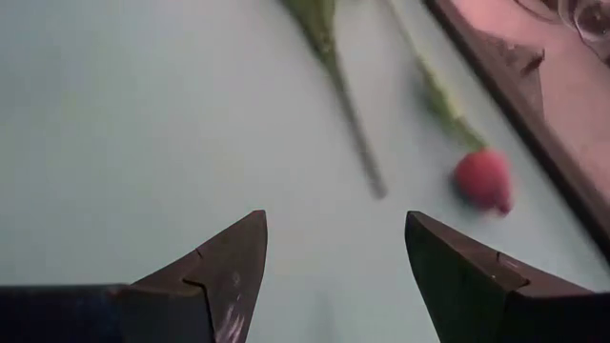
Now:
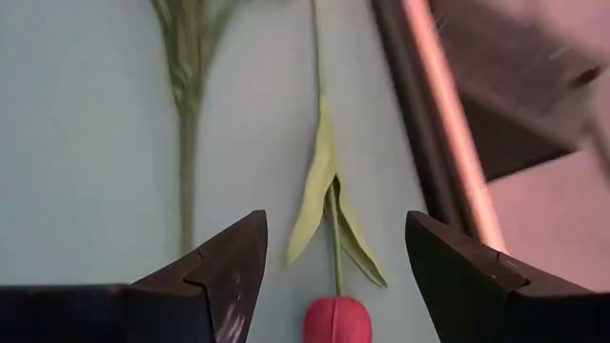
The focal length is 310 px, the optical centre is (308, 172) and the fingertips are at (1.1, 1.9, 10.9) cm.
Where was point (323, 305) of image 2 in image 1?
[472, 160]
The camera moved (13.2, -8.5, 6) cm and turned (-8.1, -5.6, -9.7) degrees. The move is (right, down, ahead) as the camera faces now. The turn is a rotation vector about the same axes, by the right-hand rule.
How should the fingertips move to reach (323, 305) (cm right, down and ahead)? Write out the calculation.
Same point in image 1: (472, 160)
Lens distortion: small
With the camera's turn undone = (472, 160) rotated by (8.1, 5.6, 9.7) degrees = (518, 146)
Shift in x = 518 - 323 = 195 px
Pixels from centre = 518 - 308 = 210 px
Depth = (focal length * move right - pixels from centre * move ahead) / shift = (310 * 13.2 - 210 * 6) / 195 = (4092 - 1260) / 195 = 2832 / 195 = 14.5 cm
Right of the camera = (x - centre x) * depth / focal length = (323 - 308) * 14.5 / 310 = 0.7 cm
Down from the camera = (y - centre y) * depth / focal length = (305 - 172) * 14.5 / 310 = 6.2 cm
From the fingertips = (right, down, depth) - fingertips = (0.7, 6.2, 14.5) - (1.1, 1.9, 10.9) = (-0.4, 4.3, 3.6) cm
Would the fingertips close on that exact spot? no
